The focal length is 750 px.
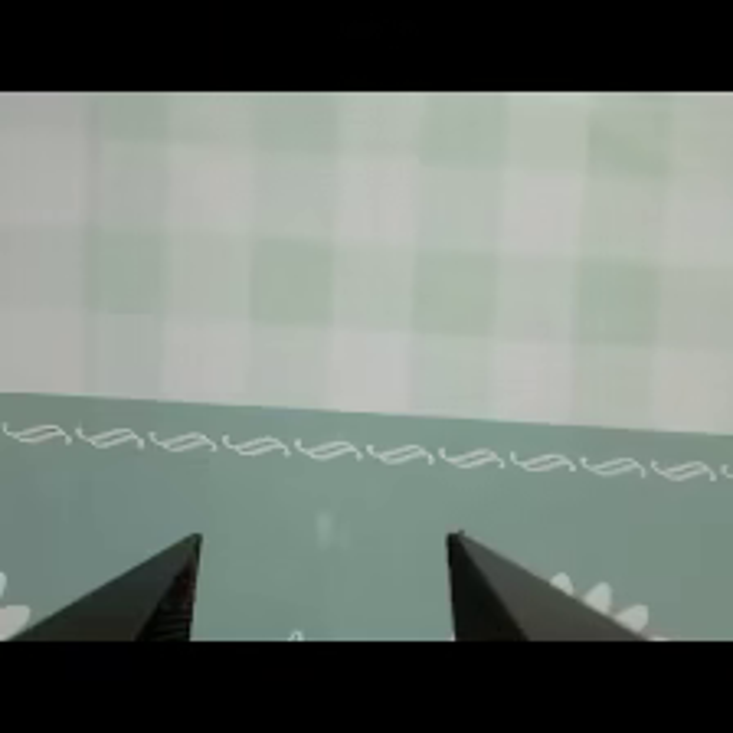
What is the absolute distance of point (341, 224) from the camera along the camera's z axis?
1.220 ft

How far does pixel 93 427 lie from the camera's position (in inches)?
14.75

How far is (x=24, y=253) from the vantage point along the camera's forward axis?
36.7 cm

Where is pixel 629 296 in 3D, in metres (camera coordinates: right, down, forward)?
(0.157, -0.056, 0.379)

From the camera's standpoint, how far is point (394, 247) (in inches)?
14.71

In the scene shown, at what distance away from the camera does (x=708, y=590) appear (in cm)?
39.1

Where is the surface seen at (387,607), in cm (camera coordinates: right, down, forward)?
(3.6, 10.3, 38.5)

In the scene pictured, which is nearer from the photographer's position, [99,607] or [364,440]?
[99,607]

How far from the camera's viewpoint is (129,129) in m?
0.364

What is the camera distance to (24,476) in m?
0.375

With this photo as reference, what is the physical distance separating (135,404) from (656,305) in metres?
0.267

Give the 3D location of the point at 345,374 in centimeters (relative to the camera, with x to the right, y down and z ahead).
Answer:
(1.4, -1.6, 37.7)

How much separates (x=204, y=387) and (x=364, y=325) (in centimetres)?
8.6

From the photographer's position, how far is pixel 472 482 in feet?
1.257

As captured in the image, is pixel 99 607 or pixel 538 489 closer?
pixel 99 607

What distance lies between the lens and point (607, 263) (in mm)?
378

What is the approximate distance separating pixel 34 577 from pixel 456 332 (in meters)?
0.246

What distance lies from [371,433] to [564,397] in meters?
0.100

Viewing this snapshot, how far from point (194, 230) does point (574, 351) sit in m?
0.200

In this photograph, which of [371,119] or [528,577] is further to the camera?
[371,119]

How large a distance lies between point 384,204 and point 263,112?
7.4 cm
